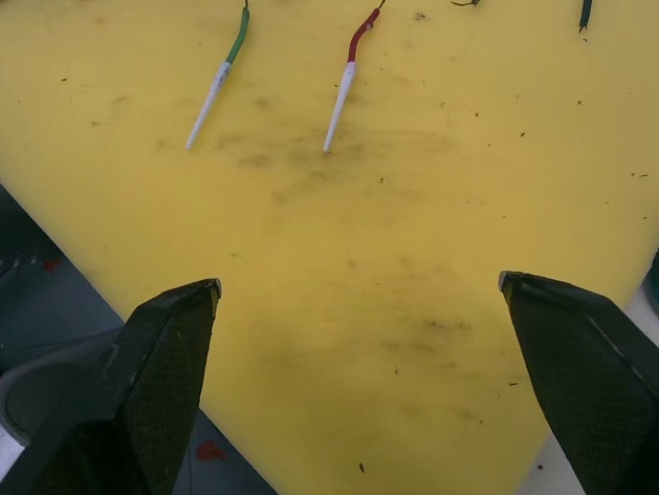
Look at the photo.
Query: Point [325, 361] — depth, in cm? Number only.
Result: 14.0
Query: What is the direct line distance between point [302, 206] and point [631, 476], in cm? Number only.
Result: 12.8
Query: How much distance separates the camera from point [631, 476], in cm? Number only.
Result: 6.2
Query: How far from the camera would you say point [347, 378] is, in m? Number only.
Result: 0.137
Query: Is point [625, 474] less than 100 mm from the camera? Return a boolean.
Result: true
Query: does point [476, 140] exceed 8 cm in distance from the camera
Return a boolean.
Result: true
